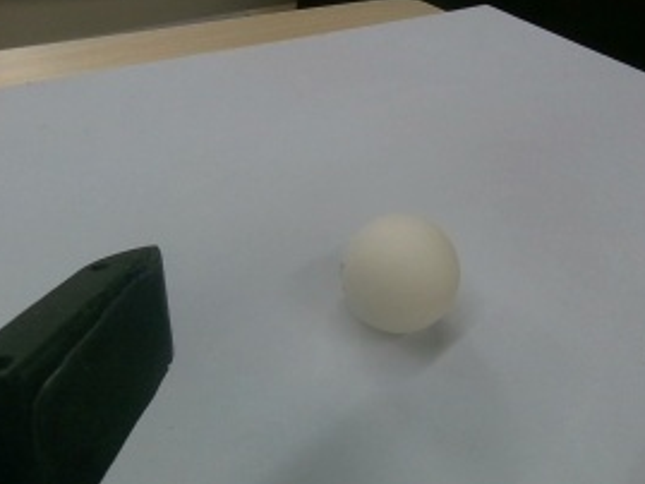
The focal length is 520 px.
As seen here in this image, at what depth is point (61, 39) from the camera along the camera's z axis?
1.383 m

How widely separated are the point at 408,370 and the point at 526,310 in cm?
5.7

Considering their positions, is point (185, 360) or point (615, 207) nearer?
point (185, 360)

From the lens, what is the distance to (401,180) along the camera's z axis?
252mm

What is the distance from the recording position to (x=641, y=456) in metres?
0.153

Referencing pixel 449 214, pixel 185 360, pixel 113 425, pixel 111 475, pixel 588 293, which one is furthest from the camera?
pixel 449 214

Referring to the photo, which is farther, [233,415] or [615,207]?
[615,207]

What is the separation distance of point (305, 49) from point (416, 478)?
11.63 inches

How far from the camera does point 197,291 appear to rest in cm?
19.0

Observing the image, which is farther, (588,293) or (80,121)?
(80,121)

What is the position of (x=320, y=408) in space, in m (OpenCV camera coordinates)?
(0.000, 0.050, 0.159)

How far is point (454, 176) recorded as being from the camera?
260mm

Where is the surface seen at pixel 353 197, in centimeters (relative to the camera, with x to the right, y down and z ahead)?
(1.5, -2.0, 23.9)

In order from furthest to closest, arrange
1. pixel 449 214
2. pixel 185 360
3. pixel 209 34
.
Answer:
1. pixel 209 34
2. pixel 449 214
3. pixel 185 360

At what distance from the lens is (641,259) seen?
22.3cm

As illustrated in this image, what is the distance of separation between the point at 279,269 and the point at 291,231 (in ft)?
0.075

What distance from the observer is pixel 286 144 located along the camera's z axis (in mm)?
267

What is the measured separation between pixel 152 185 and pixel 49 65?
0.181 metres

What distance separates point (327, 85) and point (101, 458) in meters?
0.288

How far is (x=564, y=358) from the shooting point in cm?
17.9

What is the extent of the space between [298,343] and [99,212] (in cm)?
10.3

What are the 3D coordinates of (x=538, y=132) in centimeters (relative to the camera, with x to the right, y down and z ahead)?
(12.9, -6.5, 30.2)

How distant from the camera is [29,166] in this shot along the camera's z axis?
0.771ft
